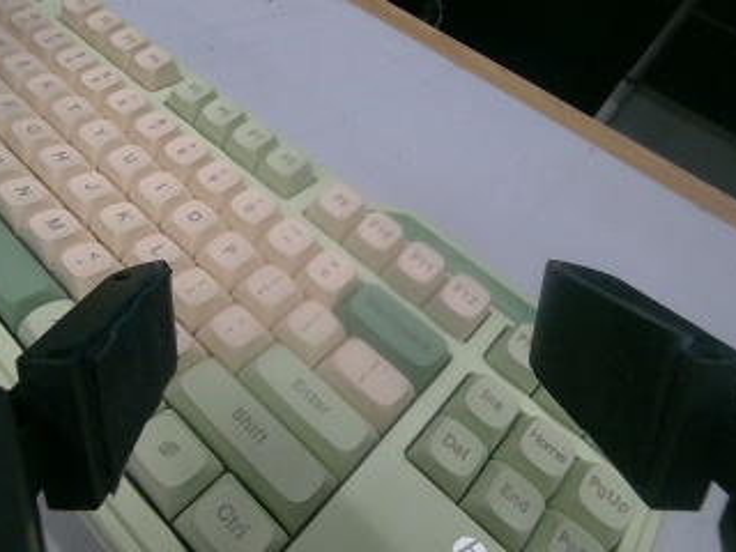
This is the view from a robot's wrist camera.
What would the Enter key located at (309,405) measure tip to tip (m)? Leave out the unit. 0.039
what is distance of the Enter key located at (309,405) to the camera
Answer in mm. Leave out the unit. 139
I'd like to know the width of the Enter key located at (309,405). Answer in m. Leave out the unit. 0.015
